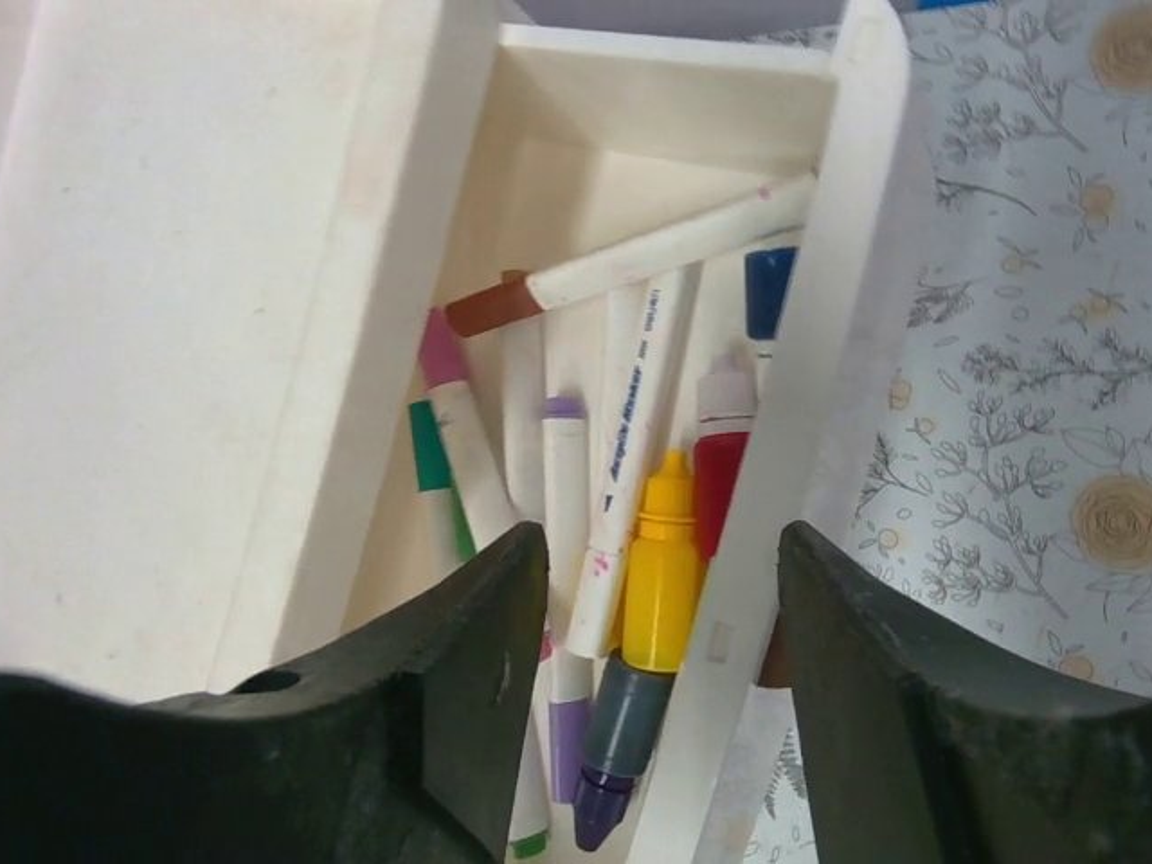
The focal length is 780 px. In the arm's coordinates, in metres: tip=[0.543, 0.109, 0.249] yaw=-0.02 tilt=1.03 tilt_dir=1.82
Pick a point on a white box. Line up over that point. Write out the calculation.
White box: at (234, 171)
Spot straight below the gripper: (876, 523)
Gap right in the image ≈ -0.119 m
Gap up in the image ≈ 0.095 m
Image right, in the arm's axes = (cos(yaw), sin(yaw)) = (cos(-0.02), sin(-0.02)) = (1.000, -0.020)
Image up, in the arm's axes = (-sin(yaw), cos(yaw)) = (0.020, 1.000)
Move = gap right × image right + gap up × image up = -0.119 × (1.000, -0.020) + 0.095 × (0.020, 1.000) = (-0.117, 0.097) m
New position = tip + move = (0.543, 0.109) + (-0.117, 0.097) = (0.426, 0.206) m
Length of the move = √((-0.117)² + 0.097²) = 0.152 m
Already lined up (within 0.02 m)? 0.152 ≥ 0.02, so no
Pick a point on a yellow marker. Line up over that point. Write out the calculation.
Yellow marker: at (665, 576)
Spot straight below the gripper: (876, 523)
Gap right in the image ≈ -0.026 m
Gap up in the image ≈ -0.012 m
Image right, in the arm's axes = (cos(yaw), sin(yaw)) = (cos(-0.02), sin(-0.02)) = (1.000, -0.020)
Image up, in the arm's axes = (-sin(yaw), cos(yaw)) = (0.020, 1.000)
Move = gap right × image right + gap up × image up = -0.026 × (1.000, -0.020) + (-0.012) × (0.020, 1.000) = (-0.026, -0.011) m
New position = tip + move = (0.543, 0.109) + (-0.026, -0.011) = (0.517, 0.098) m
Length of the move = √((-0.026)² + (-0.011)²) = 0.028 m
Already lined up (within 0.02 m)? 0.028 ≥ 0.02, so no
